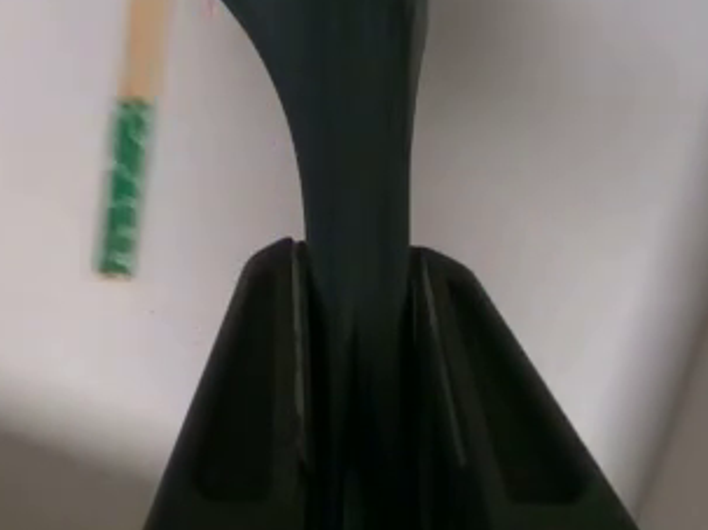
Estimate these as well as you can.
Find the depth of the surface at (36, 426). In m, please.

About 0.315 meters

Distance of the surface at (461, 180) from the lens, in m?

About 0.304 meters

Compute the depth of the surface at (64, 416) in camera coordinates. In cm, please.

About 31.5 centimeters

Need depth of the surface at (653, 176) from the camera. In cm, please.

About 30.1 centimeters

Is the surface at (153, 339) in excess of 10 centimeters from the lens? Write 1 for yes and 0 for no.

1

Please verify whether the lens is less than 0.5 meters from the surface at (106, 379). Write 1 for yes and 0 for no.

1

